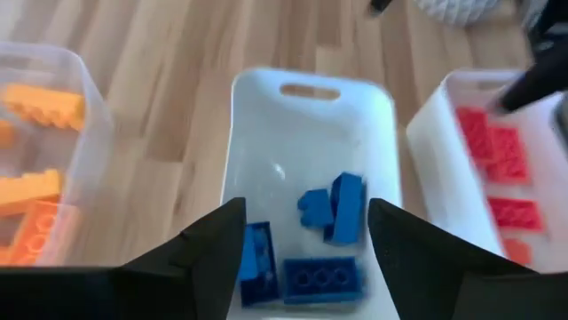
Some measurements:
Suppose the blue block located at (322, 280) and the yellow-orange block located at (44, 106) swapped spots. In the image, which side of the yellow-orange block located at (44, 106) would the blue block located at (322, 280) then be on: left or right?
left
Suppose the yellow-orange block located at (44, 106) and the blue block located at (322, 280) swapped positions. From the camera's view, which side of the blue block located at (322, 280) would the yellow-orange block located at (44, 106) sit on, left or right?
right
